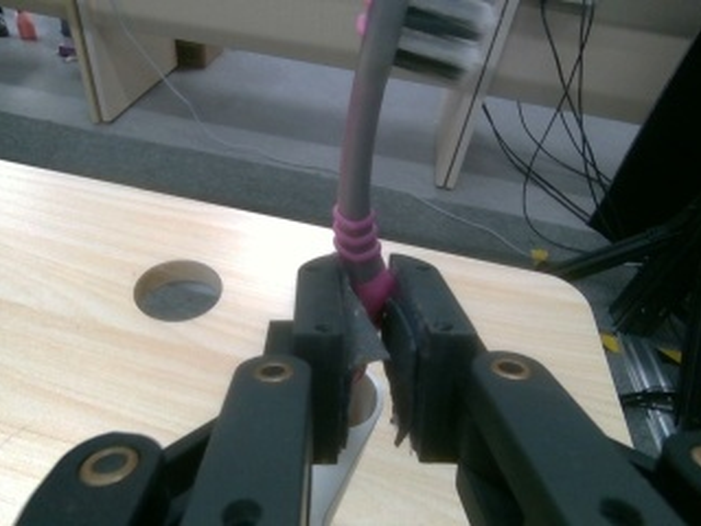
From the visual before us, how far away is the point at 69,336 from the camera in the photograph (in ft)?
0.767

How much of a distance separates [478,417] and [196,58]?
2263 mm

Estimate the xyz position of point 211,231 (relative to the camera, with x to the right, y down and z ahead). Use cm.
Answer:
(-9.2, -2.1, 31.0)

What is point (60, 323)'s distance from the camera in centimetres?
23.9

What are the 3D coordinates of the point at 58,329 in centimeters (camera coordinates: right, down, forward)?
(-15.1, 3.5, 23.6)

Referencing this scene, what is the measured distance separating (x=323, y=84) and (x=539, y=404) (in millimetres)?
2182

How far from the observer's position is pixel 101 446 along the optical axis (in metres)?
0.056

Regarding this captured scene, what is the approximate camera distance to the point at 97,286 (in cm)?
26.1

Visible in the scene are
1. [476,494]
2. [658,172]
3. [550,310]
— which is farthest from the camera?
[658,172]

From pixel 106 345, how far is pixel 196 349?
0.148 ft

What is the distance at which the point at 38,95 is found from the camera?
1.693 metres

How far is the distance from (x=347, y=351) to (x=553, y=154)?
1932mm

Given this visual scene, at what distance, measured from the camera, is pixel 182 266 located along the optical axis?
282 mm

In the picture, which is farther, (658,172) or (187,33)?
(187,33)

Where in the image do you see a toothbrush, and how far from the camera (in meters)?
(360, 187), 0.089 meters

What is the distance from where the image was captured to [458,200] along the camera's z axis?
154.5 cm

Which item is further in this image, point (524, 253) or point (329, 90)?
point (329, 90)

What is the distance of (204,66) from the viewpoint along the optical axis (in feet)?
6.761
